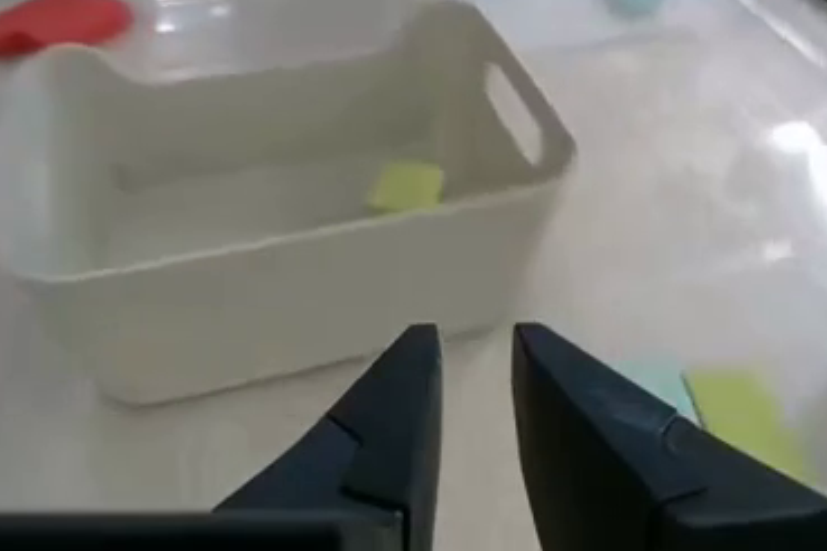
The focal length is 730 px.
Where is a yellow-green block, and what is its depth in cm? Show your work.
Pixel: (409, 187)
Edge pixels: (375, 187), (442, 187)
Apparent size = 442 − 375 = 67 px
True size ≈ 2.9 cm
Depth = focal length × true size ÷ apparent size = 730 × 2.9 ÷ 67 = 31.6 cm
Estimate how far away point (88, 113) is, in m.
0.31
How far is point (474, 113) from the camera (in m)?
0.34
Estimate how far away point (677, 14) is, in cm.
48.8
